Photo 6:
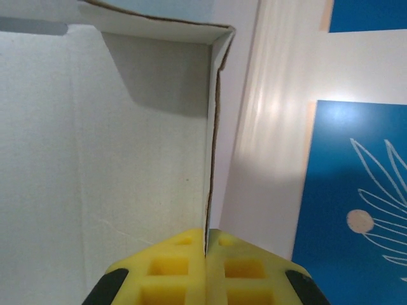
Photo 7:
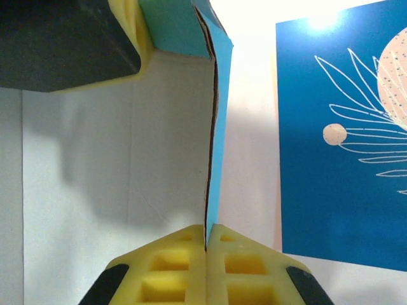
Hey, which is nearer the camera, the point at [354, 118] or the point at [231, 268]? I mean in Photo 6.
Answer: Of the point at [231, 268] and the point at [354, 118], the one nearer the lens is the point at [231, 268].
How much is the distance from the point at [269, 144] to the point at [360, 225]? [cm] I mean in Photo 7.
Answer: Measured point to point, the point at [269, 144] and the point at [360, 225] are 20.2cm apart.
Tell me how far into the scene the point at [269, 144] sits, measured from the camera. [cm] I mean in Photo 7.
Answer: The depth of the point at [269, 144] is 45.5cm.
